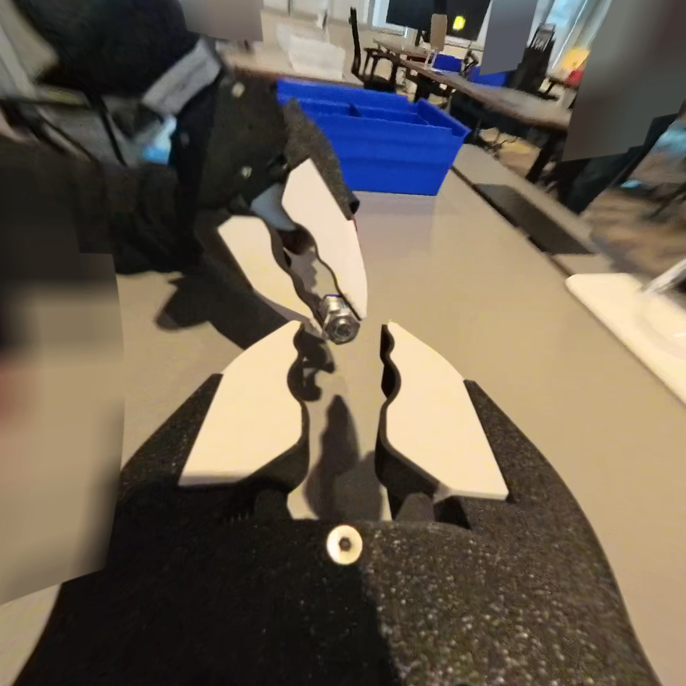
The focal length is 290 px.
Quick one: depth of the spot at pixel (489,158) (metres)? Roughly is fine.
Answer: 0.74m
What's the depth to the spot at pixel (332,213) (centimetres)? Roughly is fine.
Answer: 16cm
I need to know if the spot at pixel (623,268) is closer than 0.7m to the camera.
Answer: yes
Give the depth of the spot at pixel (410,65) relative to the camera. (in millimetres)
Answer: 3016mm
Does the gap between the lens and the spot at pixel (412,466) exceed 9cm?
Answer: no
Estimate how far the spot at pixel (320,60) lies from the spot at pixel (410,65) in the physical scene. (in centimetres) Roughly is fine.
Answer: 217cm
